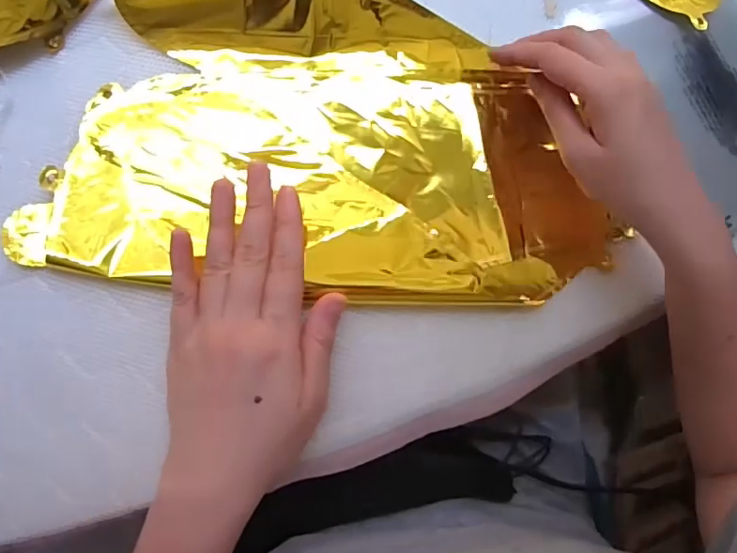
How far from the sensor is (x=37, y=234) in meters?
0.320

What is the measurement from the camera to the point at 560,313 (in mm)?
358

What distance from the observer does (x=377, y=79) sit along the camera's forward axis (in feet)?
1.183

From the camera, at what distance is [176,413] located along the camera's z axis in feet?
0.985

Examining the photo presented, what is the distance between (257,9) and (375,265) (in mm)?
185

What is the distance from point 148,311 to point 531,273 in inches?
9.37

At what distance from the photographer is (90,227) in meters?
0.319

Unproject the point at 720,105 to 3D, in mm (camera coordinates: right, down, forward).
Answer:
(288, -139, 395)

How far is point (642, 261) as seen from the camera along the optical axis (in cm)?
36.8

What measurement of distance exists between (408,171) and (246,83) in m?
0.118

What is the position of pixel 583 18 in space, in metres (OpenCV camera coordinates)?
(0.164, -0.197, 0.390)

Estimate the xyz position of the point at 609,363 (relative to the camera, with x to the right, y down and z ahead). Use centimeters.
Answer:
(42.9, 15.8, 96.4)

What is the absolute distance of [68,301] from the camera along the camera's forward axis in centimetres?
32.1

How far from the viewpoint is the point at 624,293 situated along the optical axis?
36.3 centimetres

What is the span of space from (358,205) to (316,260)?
4.1cm

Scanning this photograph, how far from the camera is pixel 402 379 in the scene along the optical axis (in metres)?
0.342

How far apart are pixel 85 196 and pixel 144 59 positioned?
0.100m
